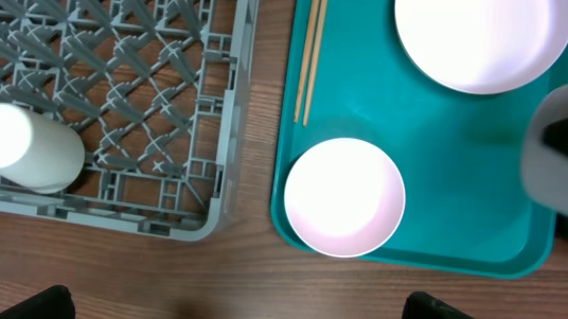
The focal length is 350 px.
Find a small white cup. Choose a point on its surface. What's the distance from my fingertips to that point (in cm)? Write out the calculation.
Where the fingertips would meet: at (236, 305), depth ≈ 9.5 cm
Small white cup: at (24, 146), depth ≈ 28.1 cm
Forward = object depth − fingertip depth = 28.1 − 9.5 = 18.6 cm
Right of the fingertips ≈ -17.6 cm
Down from the fingertips ≈ -6.4 cm
Straight-line distance = √(forward² + right² + down²) = √(18.6² + (-17.6)² + (-6.4)²) = 26.4 cm
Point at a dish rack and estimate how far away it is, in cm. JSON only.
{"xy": [169, 113], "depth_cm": 31.1}
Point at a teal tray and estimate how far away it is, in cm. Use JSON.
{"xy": [475, 230], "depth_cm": 38.1}
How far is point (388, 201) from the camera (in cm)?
35.5
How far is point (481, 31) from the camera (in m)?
0.38
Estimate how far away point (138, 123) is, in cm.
38.4
